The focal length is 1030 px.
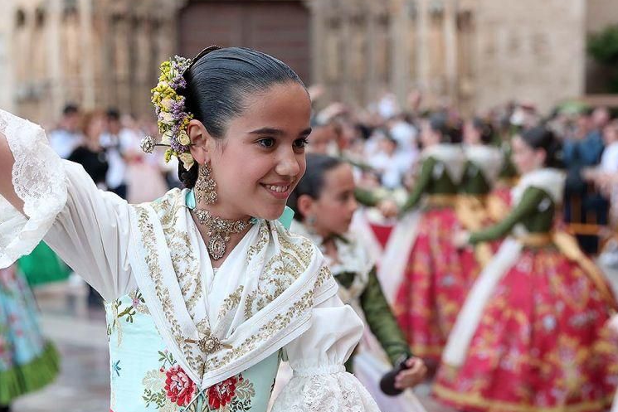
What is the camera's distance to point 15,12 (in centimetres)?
1695

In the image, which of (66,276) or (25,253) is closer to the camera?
(25,253)

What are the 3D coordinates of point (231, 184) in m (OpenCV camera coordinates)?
(-0.15, -0.04, 2.02)

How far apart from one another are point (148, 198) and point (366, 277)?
875 centimetres

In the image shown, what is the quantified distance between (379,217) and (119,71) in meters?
9.24

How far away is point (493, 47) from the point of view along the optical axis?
18609 mm

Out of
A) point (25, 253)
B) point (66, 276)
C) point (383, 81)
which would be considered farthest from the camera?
point (383, 81)

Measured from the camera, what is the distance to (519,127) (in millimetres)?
8284

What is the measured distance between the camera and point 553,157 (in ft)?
20.4

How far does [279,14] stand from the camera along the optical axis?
19.0 metres

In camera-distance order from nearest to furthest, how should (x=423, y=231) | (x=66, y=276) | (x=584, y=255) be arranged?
(x=584, y=255), (x=423, y=231), (x=66, y=276)

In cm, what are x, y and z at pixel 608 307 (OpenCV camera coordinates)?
(182, 62, 627)

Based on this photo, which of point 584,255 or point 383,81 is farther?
point 383,81

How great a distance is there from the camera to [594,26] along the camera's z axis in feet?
70.2

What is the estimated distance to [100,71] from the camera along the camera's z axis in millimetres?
17198

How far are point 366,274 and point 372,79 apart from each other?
1551 centimetres

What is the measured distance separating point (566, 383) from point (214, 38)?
45.3ft

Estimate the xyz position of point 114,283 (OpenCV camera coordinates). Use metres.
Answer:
(-0.39, 0.15, 2.05)

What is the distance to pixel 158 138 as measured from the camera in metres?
2.34

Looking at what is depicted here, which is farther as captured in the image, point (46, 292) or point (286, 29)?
point (286, 29)

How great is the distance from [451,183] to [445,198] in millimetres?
129

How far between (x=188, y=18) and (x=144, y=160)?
22.4 feet

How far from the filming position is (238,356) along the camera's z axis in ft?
6.58
